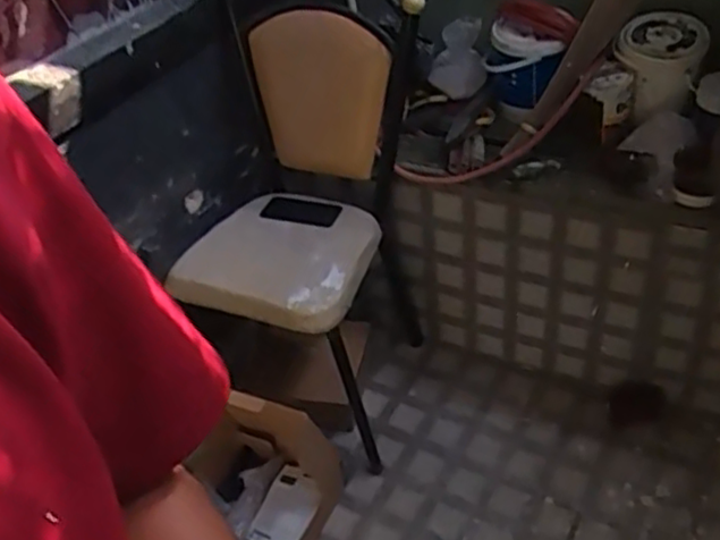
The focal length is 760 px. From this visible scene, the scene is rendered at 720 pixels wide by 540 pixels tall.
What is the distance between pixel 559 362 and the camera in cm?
176.1

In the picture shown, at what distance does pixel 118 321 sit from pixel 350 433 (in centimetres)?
146.5

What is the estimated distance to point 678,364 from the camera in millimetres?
1632

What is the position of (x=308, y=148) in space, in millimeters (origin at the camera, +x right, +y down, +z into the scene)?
(-102, -246, 1540)

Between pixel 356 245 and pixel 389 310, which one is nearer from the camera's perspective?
pixel 356 245

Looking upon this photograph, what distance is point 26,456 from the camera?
0.725ft

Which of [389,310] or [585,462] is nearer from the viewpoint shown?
[585,462]

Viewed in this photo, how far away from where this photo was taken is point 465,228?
161.6cm

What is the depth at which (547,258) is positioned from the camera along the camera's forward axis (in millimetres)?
1580

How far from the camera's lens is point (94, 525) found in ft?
0.82

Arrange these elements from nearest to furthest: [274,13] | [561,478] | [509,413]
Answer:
[274,13], [561,478], [509,413]

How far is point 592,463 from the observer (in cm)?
165.9

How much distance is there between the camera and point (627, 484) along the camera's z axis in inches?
61.95

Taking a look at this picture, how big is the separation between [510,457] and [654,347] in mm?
400

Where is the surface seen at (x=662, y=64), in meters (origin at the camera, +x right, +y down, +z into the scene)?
(0.589, -0.401, 1.441)

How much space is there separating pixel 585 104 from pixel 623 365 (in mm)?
610

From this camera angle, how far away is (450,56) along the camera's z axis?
1.64m

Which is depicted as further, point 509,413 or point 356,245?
point 509,413

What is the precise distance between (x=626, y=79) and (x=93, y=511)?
1.40 m

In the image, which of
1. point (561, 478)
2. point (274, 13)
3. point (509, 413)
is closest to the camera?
point (274, 13)

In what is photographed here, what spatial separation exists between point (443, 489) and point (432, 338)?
428mm

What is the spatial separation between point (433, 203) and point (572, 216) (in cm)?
29.2

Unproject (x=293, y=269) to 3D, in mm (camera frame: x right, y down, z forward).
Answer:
(-126, -1, 1446)
